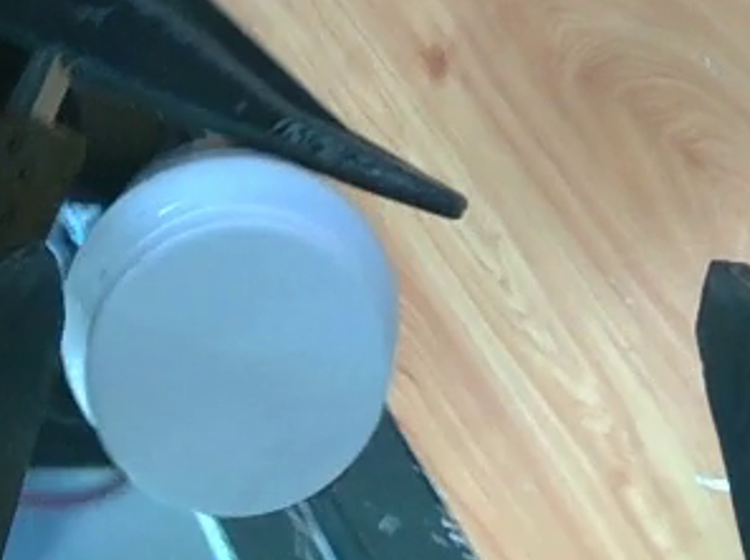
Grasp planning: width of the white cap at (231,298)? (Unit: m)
I'd estimate 0.043 m.
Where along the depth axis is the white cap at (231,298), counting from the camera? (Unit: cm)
Approximately 14.0 cm.
